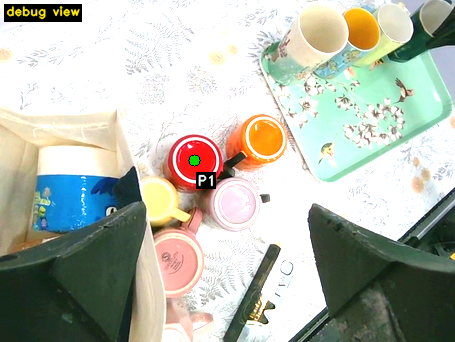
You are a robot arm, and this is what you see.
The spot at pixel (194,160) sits 414 millimeters from the camera.
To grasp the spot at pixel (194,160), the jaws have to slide left.
